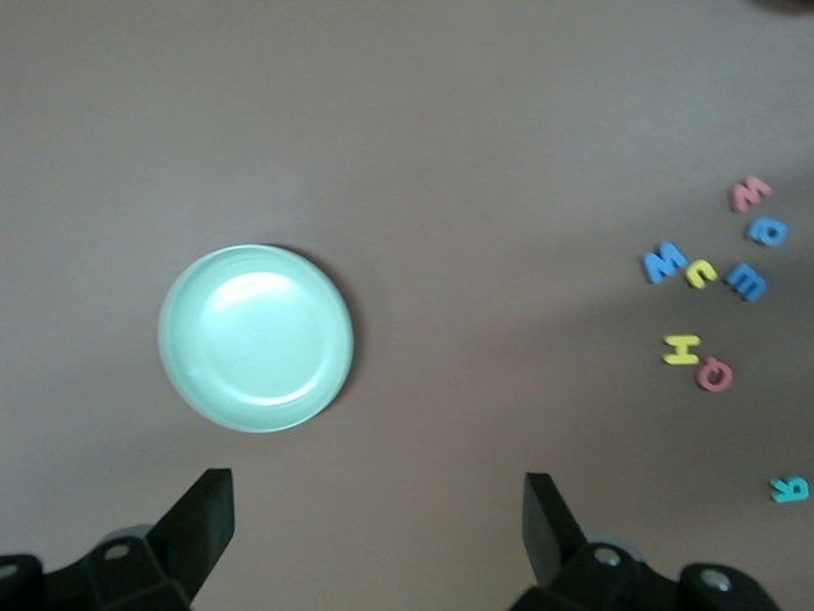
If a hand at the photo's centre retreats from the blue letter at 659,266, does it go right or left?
Left.
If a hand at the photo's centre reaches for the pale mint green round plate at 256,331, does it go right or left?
Left.
